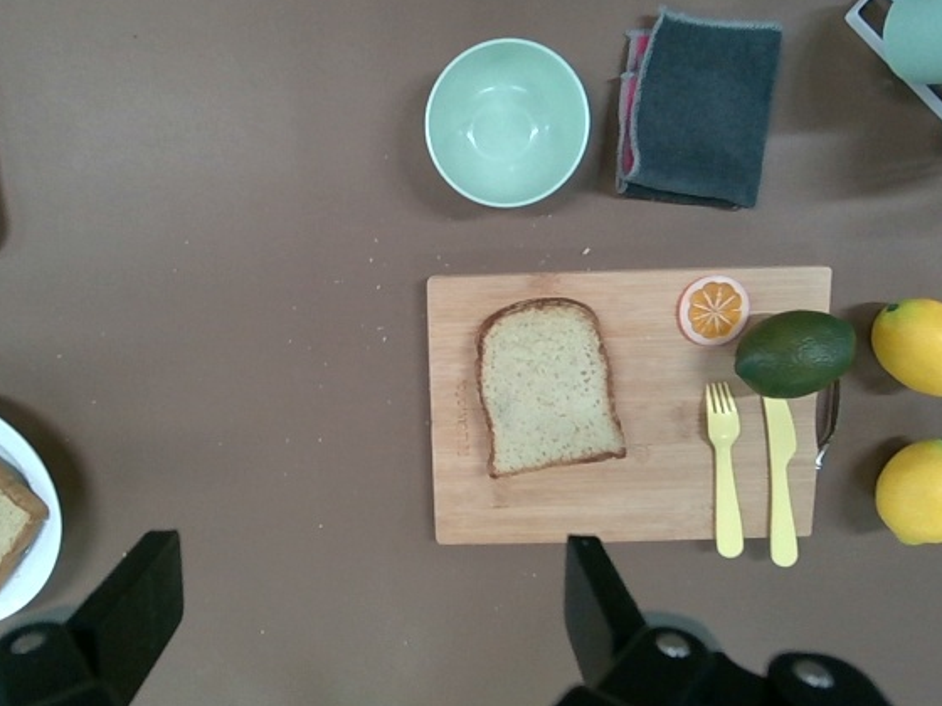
If you stood where the camera is, facing the same way, which way, right or left, would you turn your head to look straight at the wooden cutting board at <651, 495>?
[a] right [b] left

a

In a horizontally flipped, selfie-style version of this photo, is the orange slice at <712, 311> on the right or left?
[a] right [b] left

b

